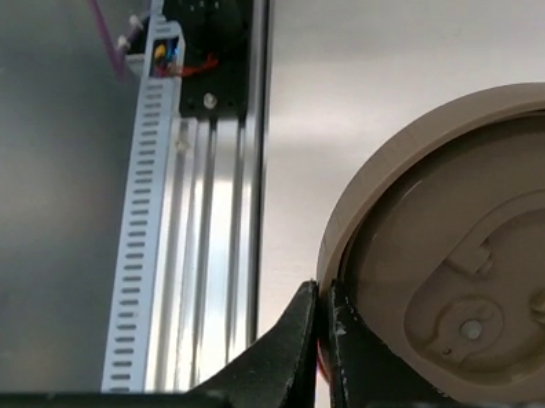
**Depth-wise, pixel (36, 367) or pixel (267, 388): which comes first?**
Pixel (267, 388).

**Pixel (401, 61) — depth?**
Around 532mm.

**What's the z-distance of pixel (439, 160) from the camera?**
Around 137mm.

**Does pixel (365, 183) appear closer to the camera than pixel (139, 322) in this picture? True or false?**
True.

